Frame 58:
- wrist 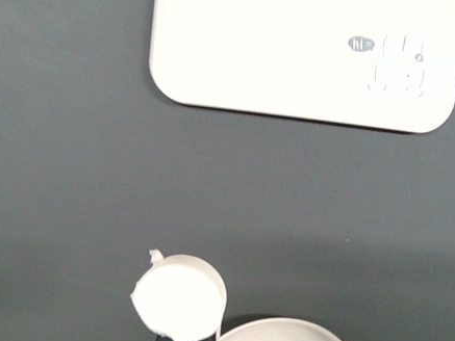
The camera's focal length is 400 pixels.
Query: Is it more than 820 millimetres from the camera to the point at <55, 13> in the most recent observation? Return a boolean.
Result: False
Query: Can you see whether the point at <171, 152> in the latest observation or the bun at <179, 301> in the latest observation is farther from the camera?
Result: The point at <171, 152> in the latest observation.
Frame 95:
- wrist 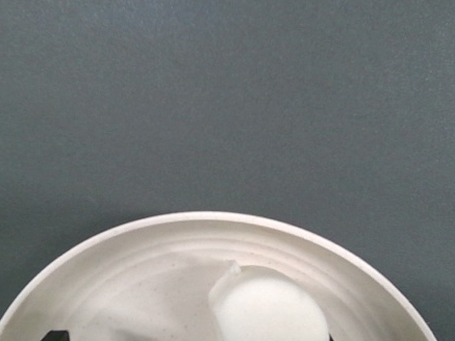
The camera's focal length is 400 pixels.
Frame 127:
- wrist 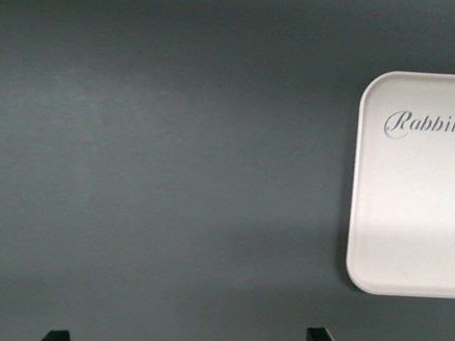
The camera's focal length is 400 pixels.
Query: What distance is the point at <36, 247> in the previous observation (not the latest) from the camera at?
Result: 182 millimetres.
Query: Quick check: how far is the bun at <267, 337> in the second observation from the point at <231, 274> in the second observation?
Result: 26 millimetres.
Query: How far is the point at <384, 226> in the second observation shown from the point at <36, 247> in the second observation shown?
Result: 157 millimetres.
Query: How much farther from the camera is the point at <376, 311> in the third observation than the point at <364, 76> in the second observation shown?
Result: 250 millimetres.
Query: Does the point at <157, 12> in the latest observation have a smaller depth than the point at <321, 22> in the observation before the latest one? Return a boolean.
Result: False
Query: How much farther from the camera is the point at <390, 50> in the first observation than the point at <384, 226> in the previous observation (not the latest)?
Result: 240 millimetres.
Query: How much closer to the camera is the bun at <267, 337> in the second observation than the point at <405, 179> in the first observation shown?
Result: 308 millimetres.
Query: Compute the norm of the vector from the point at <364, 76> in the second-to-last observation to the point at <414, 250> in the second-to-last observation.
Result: 77 millimetres.
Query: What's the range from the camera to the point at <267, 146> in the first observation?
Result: 412 millimetres.
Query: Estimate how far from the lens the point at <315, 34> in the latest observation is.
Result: 411 millimetres.
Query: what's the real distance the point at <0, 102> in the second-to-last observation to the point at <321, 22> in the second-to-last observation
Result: 142 millimetres.
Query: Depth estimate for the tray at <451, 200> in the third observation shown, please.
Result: 418 millimetres.
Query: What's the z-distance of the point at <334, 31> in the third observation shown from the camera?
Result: 412 millimetres.
